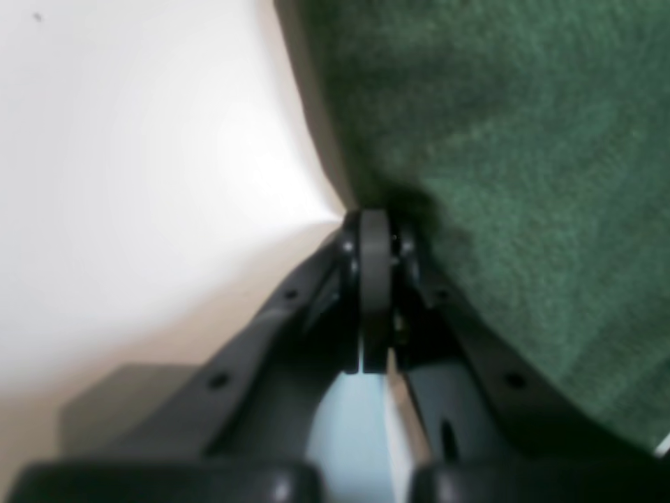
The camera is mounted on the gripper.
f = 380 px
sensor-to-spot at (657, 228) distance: 16.0 cm.
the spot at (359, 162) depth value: 11.1 cm.
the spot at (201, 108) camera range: 10.5 cm.
